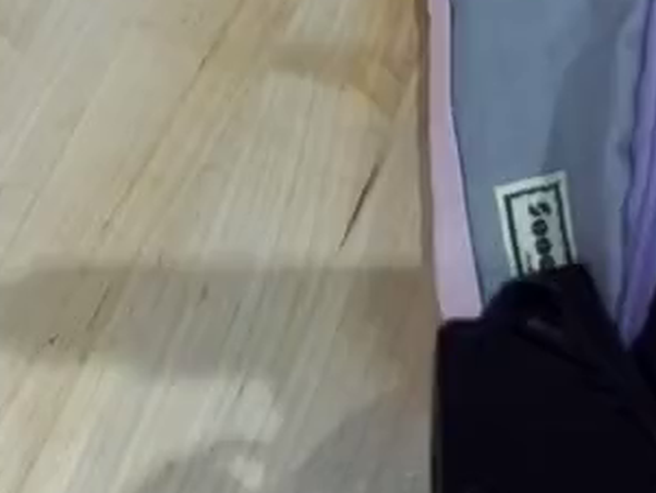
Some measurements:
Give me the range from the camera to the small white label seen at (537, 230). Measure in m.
Roughly 0.206 m.
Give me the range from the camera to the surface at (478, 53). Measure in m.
Roughly 0.223 m.
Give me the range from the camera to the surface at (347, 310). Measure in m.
Roughly 0.257 m.
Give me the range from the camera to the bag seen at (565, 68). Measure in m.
Roughly 0.204 m.
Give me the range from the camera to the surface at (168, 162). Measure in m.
Roughly 0.261 m.
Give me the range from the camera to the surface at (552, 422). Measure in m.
Roughly 0.123 m.
